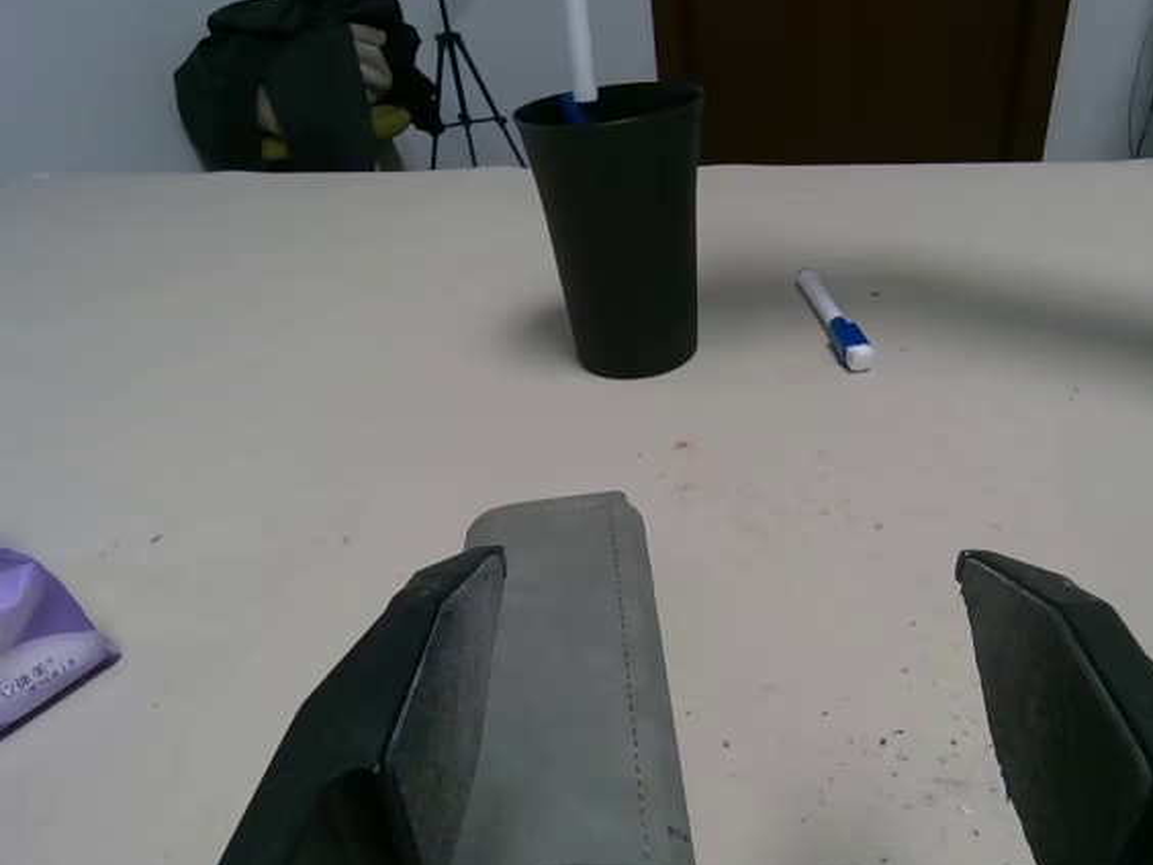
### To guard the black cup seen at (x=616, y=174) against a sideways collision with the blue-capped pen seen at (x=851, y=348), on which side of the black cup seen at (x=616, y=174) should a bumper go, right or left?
Right.

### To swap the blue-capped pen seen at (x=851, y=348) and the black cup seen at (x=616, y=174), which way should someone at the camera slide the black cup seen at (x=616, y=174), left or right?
Right.

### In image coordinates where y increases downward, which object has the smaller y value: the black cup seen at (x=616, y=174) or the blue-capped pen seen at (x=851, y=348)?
The black cup.

